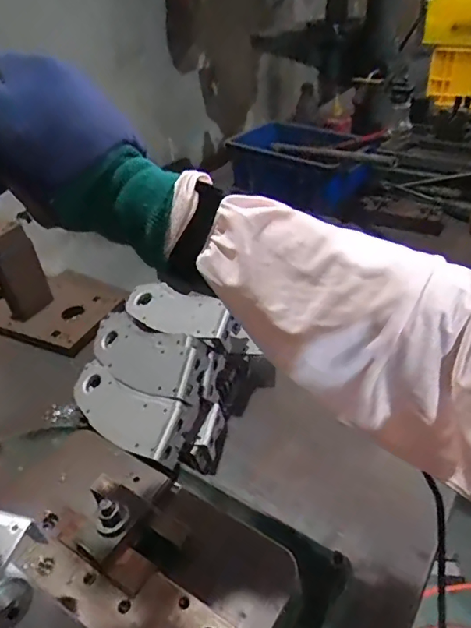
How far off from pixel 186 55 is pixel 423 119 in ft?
2.500

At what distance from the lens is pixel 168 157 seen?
1.680m

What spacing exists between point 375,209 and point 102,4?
3.262 ft

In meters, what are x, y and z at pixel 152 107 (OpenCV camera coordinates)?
(-0.269, -0.671, 1.564)

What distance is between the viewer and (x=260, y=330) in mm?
282

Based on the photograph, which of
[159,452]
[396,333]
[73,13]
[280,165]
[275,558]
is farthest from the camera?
[73,13]

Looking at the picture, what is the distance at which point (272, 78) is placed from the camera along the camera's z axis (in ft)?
6.131

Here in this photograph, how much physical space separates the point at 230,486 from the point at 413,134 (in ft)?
3.193

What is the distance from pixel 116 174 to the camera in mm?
276

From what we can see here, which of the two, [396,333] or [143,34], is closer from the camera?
[396,333]

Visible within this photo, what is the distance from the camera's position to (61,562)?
41.4cm

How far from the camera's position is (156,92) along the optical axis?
1.534 metres

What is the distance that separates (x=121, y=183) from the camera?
27.8cm

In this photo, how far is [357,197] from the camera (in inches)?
40.62

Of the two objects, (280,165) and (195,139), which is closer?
(280,165)

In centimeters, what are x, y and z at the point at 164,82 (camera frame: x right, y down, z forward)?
(-22.3, -73.0, 152.4)

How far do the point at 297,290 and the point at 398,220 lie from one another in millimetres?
824

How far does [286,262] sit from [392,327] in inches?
2.70

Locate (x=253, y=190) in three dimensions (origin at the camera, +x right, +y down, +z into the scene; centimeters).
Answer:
(4.3, -30.6, 119.5)

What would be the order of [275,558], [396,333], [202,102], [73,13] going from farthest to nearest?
[202,102] → [73,13] → [275,558] → [396,333]

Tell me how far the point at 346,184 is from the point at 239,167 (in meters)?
0.285

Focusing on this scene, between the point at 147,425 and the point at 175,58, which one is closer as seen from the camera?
the point at 147,425

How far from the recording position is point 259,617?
0.390 metres
